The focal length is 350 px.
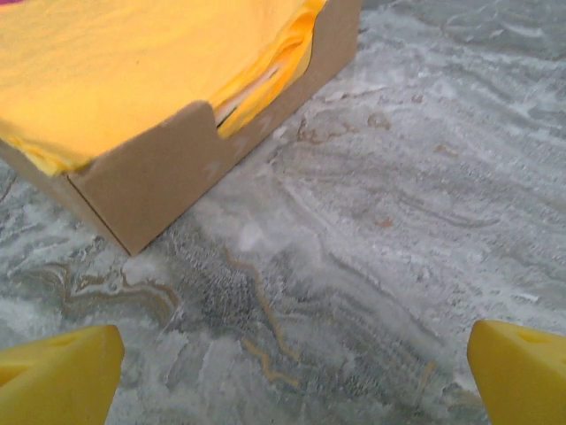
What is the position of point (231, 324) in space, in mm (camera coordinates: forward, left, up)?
(147, 24, -47)

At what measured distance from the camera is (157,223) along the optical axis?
0.549ft

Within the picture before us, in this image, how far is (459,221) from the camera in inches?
6.63

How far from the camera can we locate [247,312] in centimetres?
14.9

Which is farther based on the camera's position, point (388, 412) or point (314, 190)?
point (314, 190)

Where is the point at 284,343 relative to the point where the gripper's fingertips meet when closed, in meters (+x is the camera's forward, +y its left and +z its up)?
(0.048, 0.003, -0.018)

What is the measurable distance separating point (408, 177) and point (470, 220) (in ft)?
0.123

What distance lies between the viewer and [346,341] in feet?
0.458

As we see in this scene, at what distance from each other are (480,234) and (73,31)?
249 mm

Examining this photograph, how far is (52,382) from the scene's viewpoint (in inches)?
2.70

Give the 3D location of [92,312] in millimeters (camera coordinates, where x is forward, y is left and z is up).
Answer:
(153, 87, -44)

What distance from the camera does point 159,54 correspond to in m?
0.178

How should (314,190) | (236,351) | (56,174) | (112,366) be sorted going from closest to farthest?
(112,366), (56,174), (236,351), (314,190)

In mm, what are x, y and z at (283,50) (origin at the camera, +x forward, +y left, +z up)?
(181, 2, 85)

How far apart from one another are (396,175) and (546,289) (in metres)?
0.084

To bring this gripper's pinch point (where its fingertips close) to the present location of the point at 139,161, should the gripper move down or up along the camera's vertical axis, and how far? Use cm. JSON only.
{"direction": "up", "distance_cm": 5.6}

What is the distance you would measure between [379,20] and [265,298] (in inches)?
9.86

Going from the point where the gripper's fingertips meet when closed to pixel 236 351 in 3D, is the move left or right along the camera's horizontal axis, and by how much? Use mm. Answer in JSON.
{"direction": "left", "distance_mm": 22}

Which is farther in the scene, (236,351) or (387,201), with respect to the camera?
(387,201)

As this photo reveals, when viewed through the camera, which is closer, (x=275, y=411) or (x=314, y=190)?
(x=275, y=411)

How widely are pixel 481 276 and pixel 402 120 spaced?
0.105 metres

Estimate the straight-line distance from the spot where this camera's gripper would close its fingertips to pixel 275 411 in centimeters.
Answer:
5.1

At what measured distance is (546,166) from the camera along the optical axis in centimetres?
18.4

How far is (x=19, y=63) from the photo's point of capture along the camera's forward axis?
0.603ft

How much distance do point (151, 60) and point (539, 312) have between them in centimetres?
21.1

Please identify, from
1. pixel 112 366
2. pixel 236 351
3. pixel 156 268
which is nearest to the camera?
pixel 112 366

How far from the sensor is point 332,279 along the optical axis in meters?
0.156
